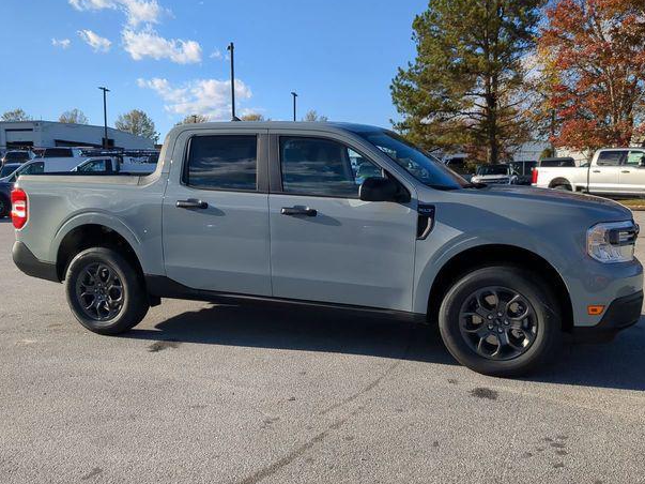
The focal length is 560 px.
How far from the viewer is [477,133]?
3141 centimetres

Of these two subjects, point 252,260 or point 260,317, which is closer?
point 252,260

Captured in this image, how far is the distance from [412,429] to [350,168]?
2.01 meters

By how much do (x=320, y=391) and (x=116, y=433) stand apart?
1335 millimetres

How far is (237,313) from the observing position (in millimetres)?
5995

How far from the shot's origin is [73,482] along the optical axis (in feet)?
9.15

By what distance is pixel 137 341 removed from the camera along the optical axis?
5.07m

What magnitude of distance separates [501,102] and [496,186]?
28.6 m

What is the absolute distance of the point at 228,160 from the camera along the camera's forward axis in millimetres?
4772

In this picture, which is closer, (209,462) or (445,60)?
(209,462)

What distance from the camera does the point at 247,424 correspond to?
340 cm

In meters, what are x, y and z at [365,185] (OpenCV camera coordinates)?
(0.31, -0.40, 4.02)

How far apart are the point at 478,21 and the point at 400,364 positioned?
28.3 meters

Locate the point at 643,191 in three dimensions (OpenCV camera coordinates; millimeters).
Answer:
(10828, -1714, 19009)

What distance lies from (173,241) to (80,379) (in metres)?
1.32

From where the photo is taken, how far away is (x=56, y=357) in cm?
463

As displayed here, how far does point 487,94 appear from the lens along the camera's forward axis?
30.6 meters

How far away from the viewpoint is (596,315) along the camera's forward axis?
3831mm

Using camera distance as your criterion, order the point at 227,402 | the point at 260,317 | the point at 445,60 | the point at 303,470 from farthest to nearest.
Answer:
the point at 445,60 > the point at 260,317 > the point at 227,402 > the point at 303,470

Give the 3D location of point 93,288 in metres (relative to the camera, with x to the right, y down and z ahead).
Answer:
(-2.10, 0.43, 5.18)

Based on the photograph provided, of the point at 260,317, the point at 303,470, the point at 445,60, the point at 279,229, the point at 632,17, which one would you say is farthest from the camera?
the point at 445,60

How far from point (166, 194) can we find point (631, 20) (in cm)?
2237
